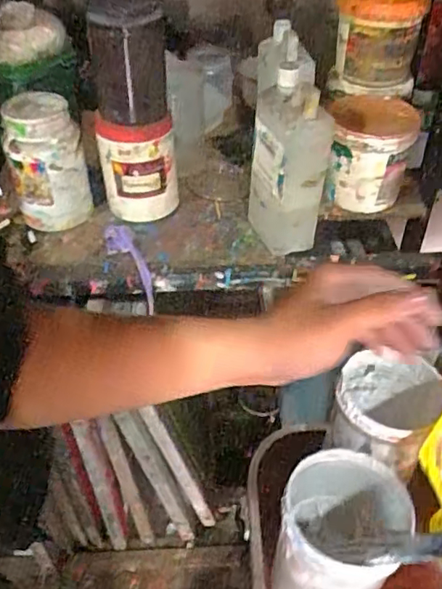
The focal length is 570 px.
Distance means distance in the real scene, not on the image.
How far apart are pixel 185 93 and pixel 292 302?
600mm

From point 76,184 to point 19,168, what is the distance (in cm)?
7.7

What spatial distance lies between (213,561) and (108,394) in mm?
851

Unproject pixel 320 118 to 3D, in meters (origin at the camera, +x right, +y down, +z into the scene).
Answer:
(0.109, -0.193, 0.616)

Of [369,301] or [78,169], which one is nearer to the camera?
[369,301]

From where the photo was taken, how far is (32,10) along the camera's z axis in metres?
0.761

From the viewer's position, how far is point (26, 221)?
796 millimetres

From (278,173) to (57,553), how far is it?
0.835 metres

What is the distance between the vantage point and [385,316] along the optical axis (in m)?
0.311

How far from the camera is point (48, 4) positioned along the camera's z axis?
0.828 m

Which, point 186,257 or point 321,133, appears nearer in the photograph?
point 321,133

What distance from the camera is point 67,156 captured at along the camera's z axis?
725 mm

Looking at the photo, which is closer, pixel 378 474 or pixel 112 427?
pixel 378 474

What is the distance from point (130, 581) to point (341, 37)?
0.998 meters

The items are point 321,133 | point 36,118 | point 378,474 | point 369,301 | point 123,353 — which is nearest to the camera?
point 369,301

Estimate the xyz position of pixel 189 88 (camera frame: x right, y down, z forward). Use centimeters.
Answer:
(-4.8, -30.8, 84.4)

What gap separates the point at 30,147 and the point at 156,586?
822 millimetres

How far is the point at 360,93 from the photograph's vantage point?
0.813 m

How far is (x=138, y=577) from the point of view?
1.075 m

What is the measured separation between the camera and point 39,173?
28.11 inches

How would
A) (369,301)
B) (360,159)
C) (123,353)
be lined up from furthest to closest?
(360,159)
(123,353)
(369,301)

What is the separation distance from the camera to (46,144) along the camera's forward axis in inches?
27.42

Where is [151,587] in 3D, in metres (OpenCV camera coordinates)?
(-0.130, 0.547, 1.065)
